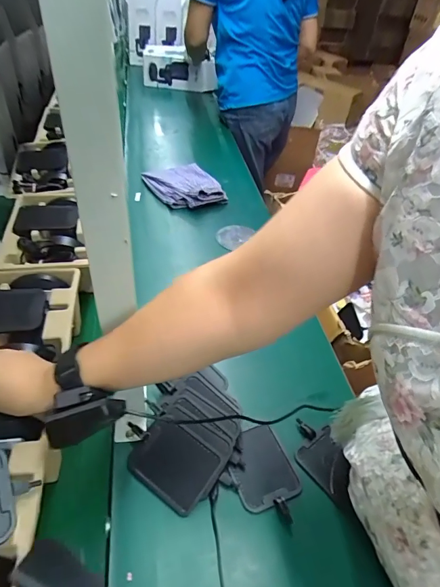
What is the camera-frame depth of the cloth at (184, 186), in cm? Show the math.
Edge pixels: (141, 175), (227, 201)
True size across the view ≈ 22.5 cm
Apparent size = √((227 - 141)² + (201 - 175)²) = 90 px
Focal length ≈ 390 px
Distance from the camera = focal length × true size / apparent size = 390 × 22.5 / 90 = 97.5 cm
